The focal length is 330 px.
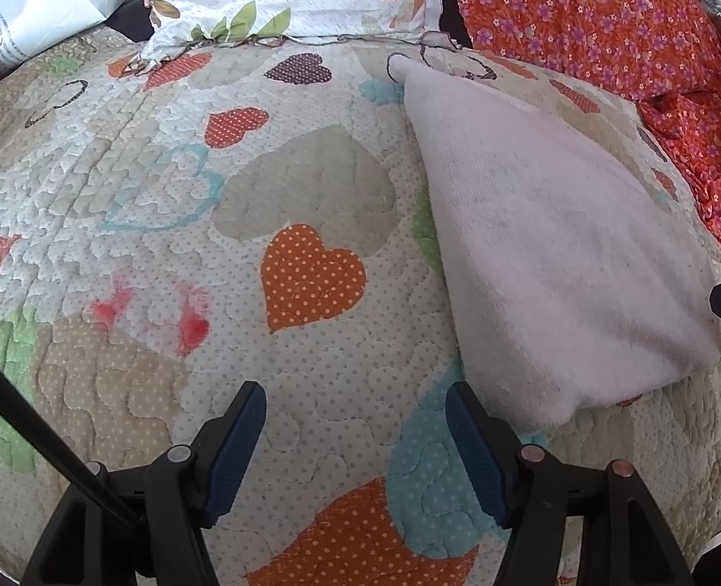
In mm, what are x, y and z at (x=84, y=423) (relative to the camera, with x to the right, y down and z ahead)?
(-131, 61, 107)

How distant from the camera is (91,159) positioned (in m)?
0.202

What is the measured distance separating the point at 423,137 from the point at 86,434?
0.773 ft

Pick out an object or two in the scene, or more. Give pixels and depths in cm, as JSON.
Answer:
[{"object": "pale pink cloth", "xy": [566, 241], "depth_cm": 13.3}, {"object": "heart-patterned quilt", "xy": [156, 241], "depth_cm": 17.0}]

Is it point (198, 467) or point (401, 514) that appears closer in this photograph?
point (198, 467)

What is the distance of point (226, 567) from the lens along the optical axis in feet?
0.302

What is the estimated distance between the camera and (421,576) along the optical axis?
0.099m

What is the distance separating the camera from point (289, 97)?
0.266 metres

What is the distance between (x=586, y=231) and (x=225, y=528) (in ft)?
0.696

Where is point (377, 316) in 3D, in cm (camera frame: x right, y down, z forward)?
(0.8, 1.1, 15.6)

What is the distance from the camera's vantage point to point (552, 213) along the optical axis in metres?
0.136

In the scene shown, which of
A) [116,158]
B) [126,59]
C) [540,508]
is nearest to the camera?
[540,508]

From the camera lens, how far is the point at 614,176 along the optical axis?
6.66 inches

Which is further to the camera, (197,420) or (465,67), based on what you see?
(465,67)

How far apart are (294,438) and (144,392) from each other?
7.2 cm

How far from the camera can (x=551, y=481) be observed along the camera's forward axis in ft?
0.197

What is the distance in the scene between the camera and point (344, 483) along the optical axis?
116 mm

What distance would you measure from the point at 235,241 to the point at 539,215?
157 millimetres
